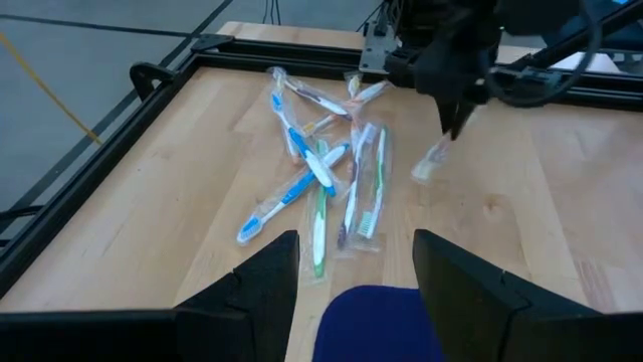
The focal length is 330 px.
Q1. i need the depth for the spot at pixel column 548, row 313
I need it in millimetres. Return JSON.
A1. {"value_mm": 56}

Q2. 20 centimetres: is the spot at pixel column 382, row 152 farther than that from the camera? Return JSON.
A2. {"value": true}

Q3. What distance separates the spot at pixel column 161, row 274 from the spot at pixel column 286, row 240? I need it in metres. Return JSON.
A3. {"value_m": 0.273}

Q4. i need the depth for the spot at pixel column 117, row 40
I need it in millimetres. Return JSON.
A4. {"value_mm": 2522}

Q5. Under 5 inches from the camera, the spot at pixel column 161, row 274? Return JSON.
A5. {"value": false}

